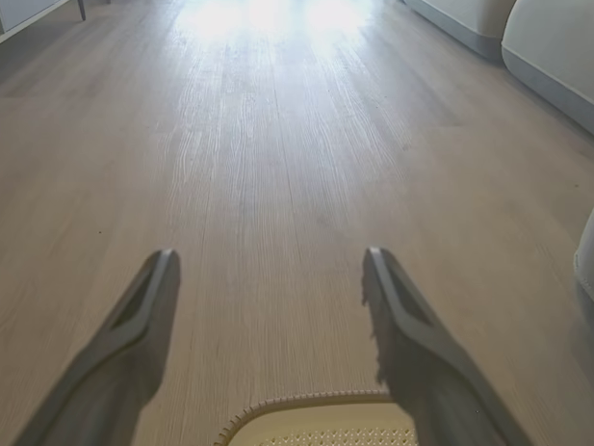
Prompt: At what distance from the camera does point (57, 12) appear? Round it.
Response: about 8 ft

Prompt: Given point (247, 202) and point (307, 39), return the one farther from the camera.
Response: point (307, 39)

Prompt: How far does the camera sit from point (261, 8)? Round it.
Response: about 8 ft

Prompt: What's the range from the camera to point (374, 100)? Round it.
Response: about 5 ft

Prompt: Give me the range from the camera to point (207, 71). Round it.
Response: about 6 ft

